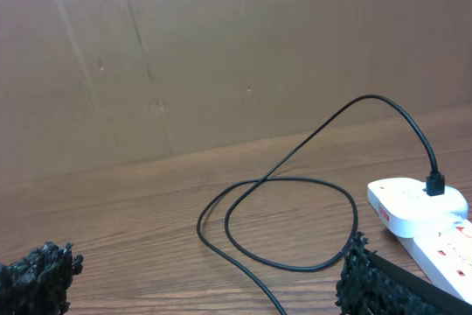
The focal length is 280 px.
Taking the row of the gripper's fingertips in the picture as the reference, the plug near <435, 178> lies above it.
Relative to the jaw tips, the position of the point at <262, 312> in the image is lower.
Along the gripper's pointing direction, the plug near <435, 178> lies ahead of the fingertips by 16 centimetres.
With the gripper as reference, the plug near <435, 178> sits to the right.
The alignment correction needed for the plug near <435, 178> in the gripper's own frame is 22 centimetres right and 6 centimetres down.
